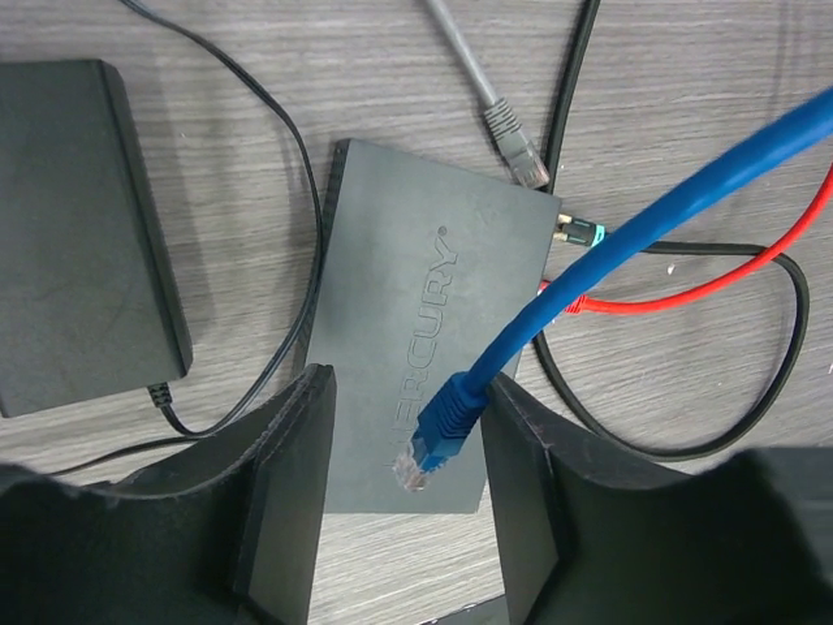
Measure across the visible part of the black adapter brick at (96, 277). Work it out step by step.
Real size ≈ 10.6 cm
Endpoints: (96, 60), (96, 397)
Apparent size = 397 − 60 = 337 px
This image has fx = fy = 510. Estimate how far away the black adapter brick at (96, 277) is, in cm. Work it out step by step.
Distance = focal length × real size / apparent size = 510 × 10.6 / 337 = 16.0 cm
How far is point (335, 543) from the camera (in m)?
0.260
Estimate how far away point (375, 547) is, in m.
0.269
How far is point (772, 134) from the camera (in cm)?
7.8
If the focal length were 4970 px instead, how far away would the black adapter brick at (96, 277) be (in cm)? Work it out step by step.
Distance = focal length × real size / apparent size = 4970 × 10.6 / 337 = 156.3 cm
